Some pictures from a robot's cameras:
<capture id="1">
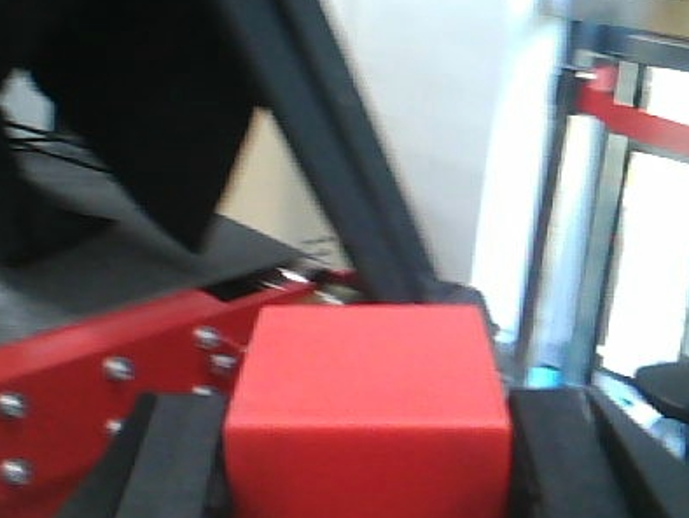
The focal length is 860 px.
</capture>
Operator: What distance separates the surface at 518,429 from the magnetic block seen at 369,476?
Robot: It comes to 0.7 inches.
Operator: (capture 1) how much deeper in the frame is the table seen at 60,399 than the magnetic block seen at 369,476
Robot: About 20.0 inches.
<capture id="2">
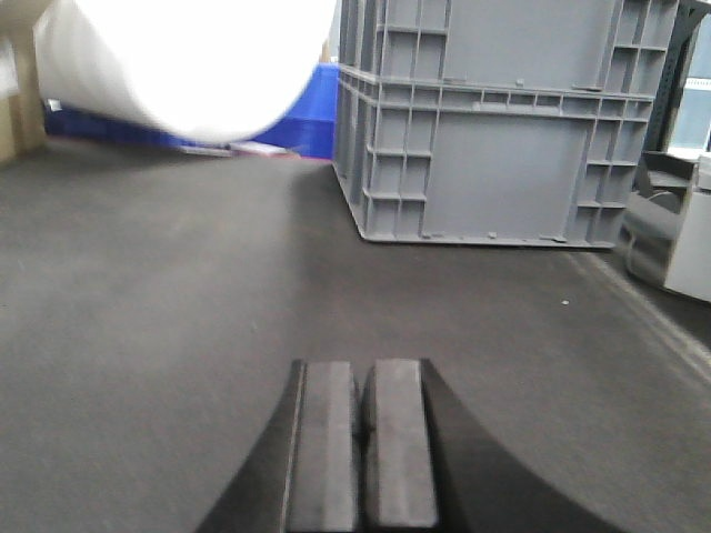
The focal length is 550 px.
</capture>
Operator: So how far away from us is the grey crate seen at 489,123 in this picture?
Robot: That's 30.2 inches.
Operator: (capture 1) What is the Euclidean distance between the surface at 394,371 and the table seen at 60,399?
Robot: Somewhere around 21.4 inches.
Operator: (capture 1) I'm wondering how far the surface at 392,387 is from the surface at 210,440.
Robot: Close to 0.8 inches.
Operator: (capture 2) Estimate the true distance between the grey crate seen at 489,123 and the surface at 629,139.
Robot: Roughly 8.2 inches.
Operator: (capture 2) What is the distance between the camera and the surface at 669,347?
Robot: The surface at 669,347 sits about 22.8 inches away.
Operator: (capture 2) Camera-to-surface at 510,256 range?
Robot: It's 31.5 inches away.
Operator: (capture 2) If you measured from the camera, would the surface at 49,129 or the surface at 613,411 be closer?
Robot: Should be the surface at 613,411.
